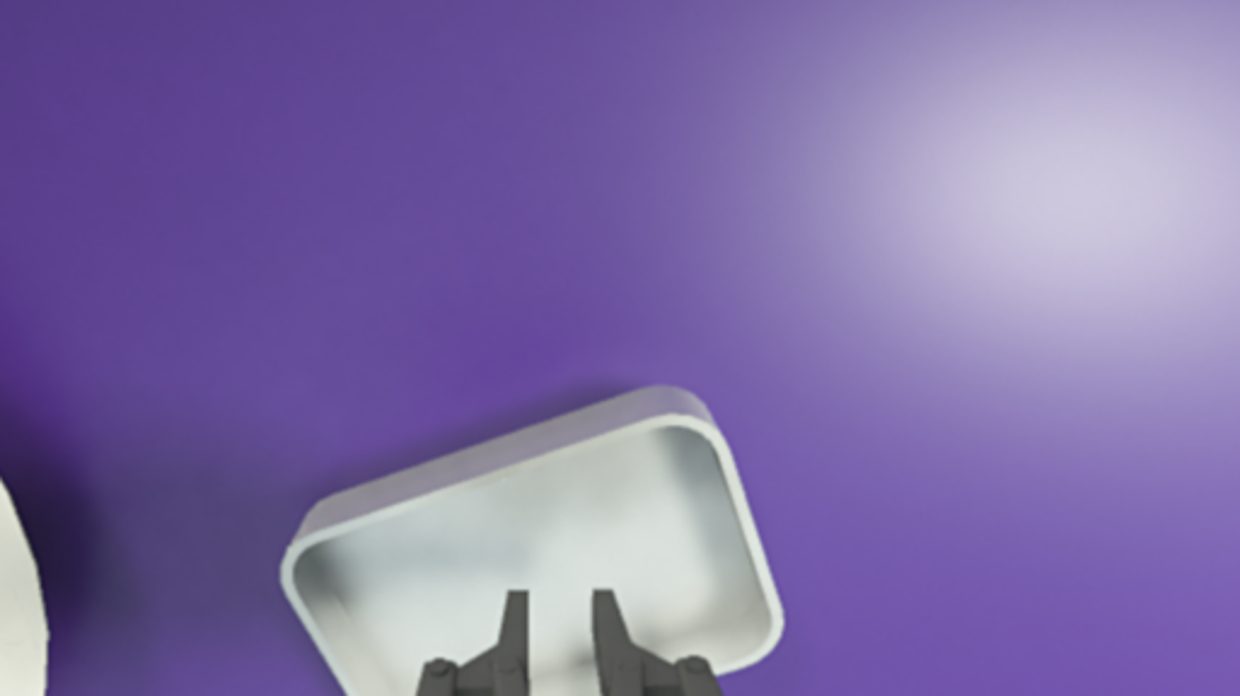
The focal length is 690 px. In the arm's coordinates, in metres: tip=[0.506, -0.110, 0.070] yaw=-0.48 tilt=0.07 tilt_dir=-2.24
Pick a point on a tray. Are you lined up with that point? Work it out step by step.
Tray: at (542, 542)
Where the gripper would land: (557, 559)
Error right in the picture ≈ -0.004 m
Error up in the picture ≈ 0.006 m
Picture right, in the arm's axes = (cos(yaw), sin(yaw)) = (cos(-0.48), sin(-0.48)) = (0.887, -0.462)
Picture up, in the arm's axes = (-sin(yaw), cos(yaw)) = (0.462, 0.887)
Move = error right * picture right + error up * picture up = -0.004 * (0.887, -0.462) + 0.006 * (0.462, 0.887) = (-0.001, 0.007) m
Goal = tip + move = (0.506, -0.110) + (-0.001, 0.007) = (0.505, -0.103) m
Length of the move = sqrt((-0.001)^2 + 0.007^2) = 0.007 m
Lined up (within 0.02 m)? 0.007 < 0.02, so yes
